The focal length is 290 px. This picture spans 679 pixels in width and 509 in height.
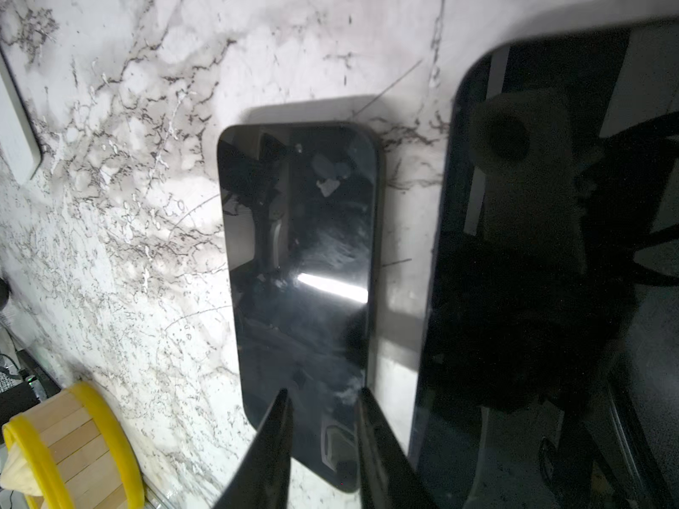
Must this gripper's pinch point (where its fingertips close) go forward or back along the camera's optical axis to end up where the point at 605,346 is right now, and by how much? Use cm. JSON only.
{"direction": "back", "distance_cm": 2.6}

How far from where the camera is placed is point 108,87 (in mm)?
149

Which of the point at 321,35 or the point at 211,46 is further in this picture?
the point at 211,46

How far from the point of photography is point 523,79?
0.204 ft

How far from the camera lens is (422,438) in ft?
0.33

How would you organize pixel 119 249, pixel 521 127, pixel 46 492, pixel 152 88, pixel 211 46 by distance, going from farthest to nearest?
pixel 46 492 → pixel 119 249 → pixel 152 88 → pixel 211 46 → pixel 521 127

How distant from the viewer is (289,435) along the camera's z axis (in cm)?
8.3

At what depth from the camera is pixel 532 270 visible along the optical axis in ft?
0.23

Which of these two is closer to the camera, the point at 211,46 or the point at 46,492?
the point at 211,46

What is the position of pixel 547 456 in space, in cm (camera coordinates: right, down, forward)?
(5.6, 5.1, 8.3)

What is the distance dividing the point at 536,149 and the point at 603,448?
0.07m

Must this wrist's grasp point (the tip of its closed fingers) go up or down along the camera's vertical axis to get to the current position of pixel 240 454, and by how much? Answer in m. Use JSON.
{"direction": "down", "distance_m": 0.074}

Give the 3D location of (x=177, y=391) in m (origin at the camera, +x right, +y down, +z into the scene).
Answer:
(-0.122, 0.095, 0.207)

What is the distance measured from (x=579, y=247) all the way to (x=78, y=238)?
313 mm

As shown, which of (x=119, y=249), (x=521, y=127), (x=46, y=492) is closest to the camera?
(x=521, y=127)

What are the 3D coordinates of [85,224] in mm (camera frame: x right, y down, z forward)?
(-201, -22, 210)

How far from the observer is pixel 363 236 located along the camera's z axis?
87mm

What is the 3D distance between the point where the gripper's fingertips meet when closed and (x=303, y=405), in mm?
30

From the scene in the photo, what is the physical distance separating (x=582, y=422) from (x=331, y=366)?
0.07 m

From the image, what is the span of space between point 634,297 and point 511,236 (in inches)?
0.98

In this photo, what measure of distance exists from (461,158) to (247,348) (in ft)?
0.37

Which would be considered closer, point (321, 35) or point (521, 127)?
point (521, 127)

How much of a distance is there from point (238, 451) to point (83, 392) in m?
0.25

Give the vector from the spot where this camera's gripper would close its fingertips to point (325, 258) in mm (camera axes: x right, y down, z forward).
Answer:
(2, -46, 1)

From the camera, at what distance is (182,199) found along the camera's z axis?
14.3 centimetres

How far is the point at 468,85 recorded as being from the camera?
0.07m

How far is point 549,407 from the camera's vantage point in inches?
3.11
